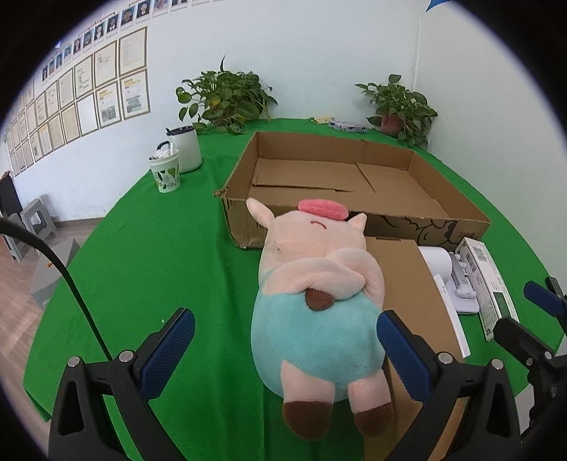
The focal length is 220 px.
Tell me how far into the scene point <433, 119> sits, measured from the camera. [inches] 35.0 inches
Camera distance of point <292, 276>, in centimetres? 13.6 centimetres
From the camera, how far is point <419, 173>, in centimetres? 51.4 centimetres
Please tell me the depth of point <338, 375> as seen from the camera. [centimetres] 10.4 centimetres
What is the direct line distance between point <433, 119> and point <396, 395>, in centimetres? 139.7 centimetres
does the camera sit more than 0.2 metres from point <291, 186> yes
